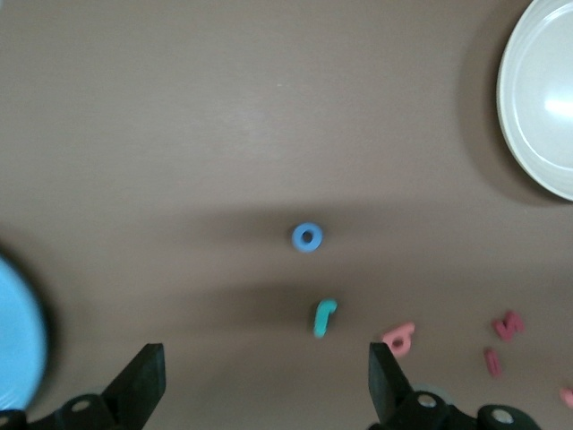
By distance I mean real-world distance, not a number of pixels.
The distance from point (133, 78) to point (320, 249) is 211 millimetres.
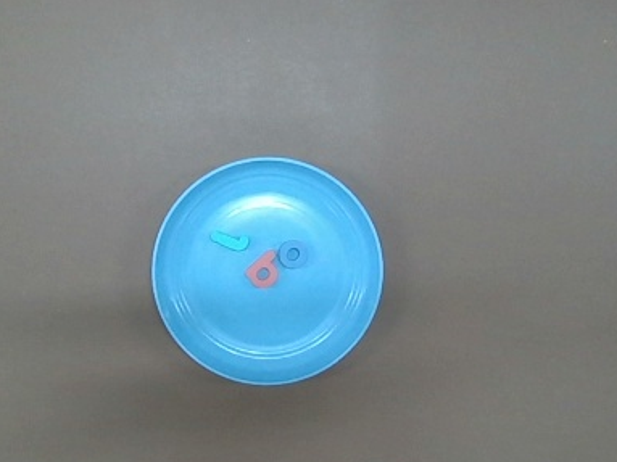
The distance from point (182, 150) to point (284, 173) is 91 millimetres.
